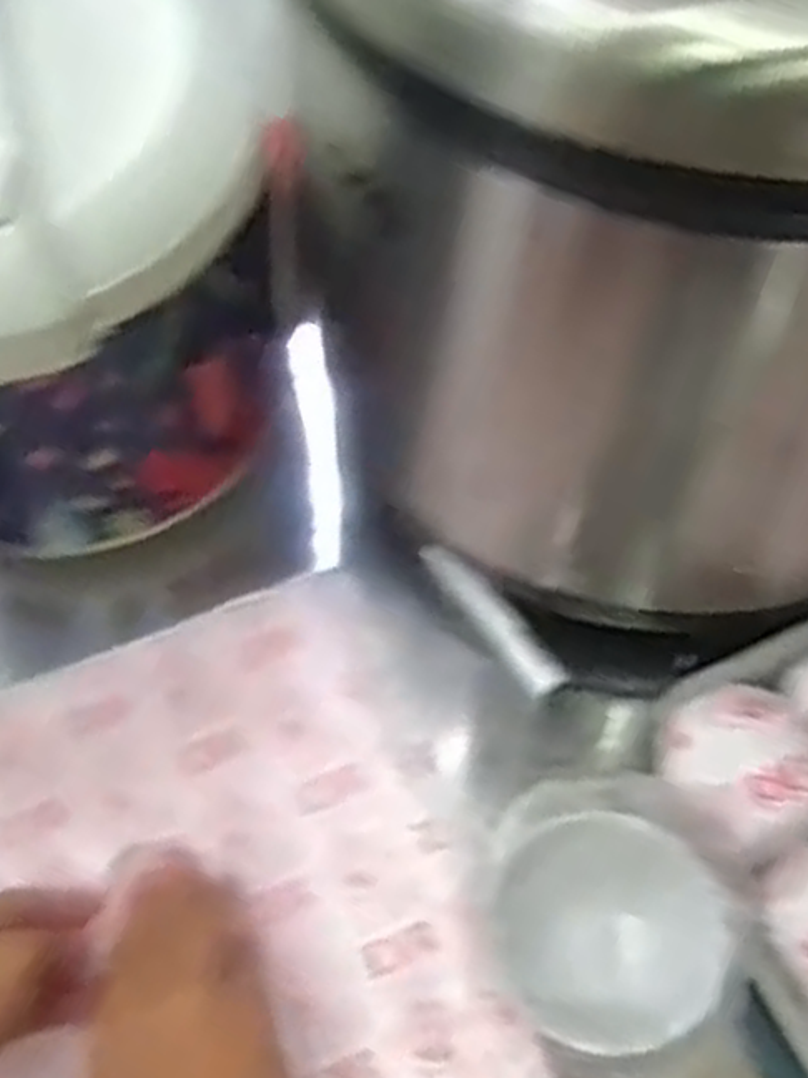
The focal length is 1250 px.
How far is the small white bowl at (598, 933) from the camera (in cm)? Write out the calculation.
Edges: (491, 936), (738, 936)
Actual span ≈ 10.6 cm
Apparent span = 738 − 491 = 247 px
Distance = focal length × actual span / apparent span = 1250 × 10.6 / 247 = 53.6 cm
